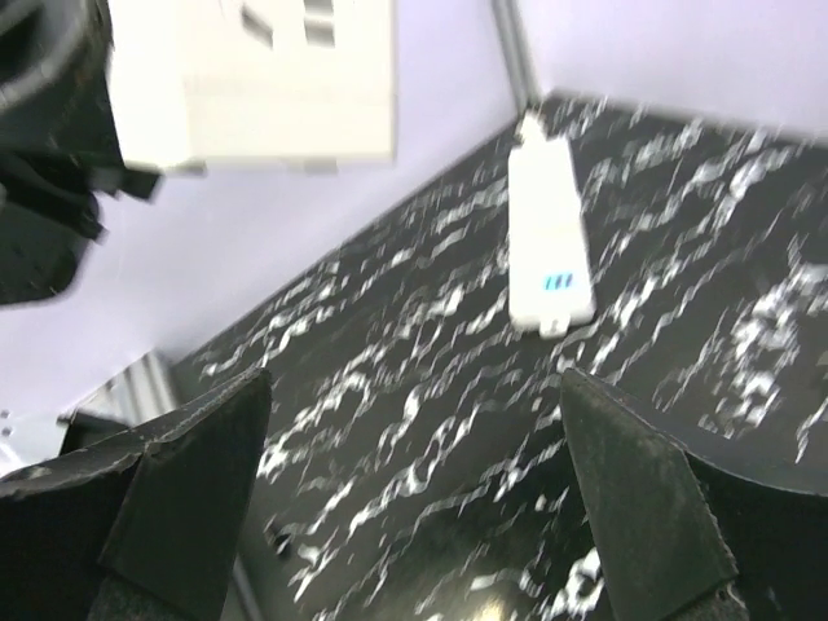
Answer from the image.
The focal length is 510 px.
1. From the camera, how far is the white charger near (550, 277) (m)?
0.509 m
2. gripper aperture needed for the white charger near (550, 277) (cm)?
8.4 cm
